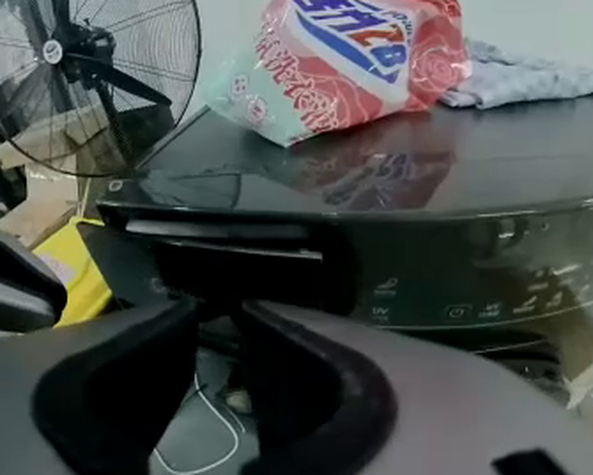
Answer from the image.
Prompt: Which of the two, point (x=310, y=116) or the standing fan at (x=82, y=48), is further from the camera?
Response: The standing fan at (x=82, y=48)

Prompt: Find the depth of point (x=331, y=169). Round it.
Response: 0.19 metres

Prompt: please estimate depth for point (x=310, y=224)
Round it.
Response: 0.16 metres

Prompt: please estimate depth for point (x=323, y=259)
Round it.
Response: 0.17 metres

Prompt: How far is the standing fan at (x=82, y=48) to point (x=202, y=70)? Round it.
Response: 0.41 metres

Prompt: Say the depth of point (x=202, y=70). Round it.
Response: 0.74 metres

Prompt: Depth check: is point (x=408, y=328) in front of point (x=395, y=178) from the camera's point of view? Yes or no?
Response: No

